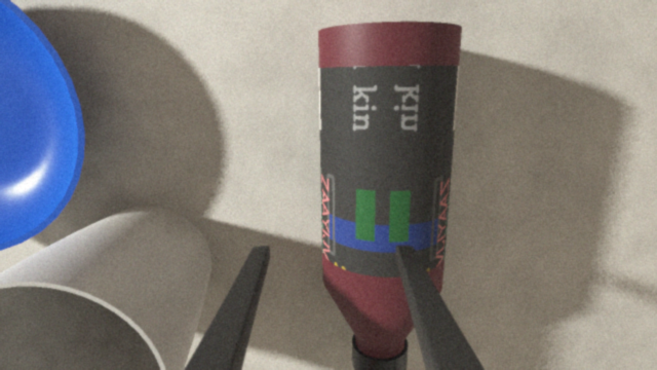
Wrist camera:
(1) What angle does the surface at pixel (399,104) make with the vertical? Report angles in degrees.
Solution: 88
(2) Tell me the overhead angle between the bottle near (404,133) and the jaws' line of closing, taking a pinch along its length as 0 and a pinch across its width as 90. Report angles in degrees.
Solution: 90
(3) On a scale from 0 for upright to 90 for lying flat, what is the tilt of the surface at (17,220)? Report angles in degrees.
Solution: 41
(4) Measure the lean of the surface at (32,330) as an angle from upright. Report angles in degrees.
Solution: 4
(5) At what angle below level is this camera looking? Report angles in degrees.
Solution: 74
